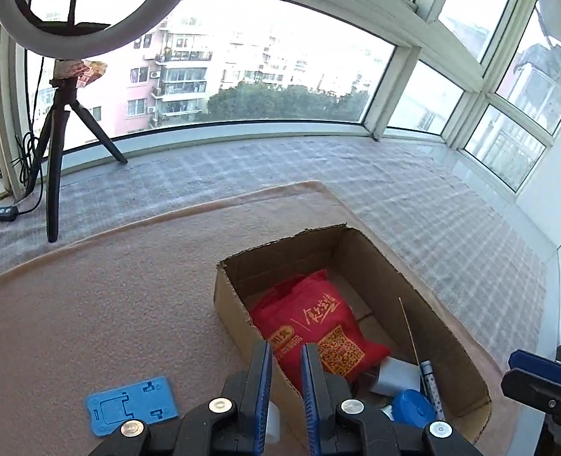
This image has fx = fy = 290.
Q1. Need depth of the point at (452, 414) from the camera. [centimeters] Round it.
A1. 23 cm

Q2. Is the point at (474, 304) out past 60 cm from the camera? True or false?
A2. false

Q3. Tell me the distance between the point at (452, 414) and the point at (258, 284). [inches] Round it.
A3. 10 in

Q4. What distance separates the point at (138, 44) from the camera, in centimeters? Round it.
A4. 37 cm

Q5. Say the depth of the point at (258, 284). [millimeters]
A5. 291 mm

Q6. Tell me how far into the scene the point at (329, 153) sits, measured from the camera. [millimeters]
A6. 644 mm

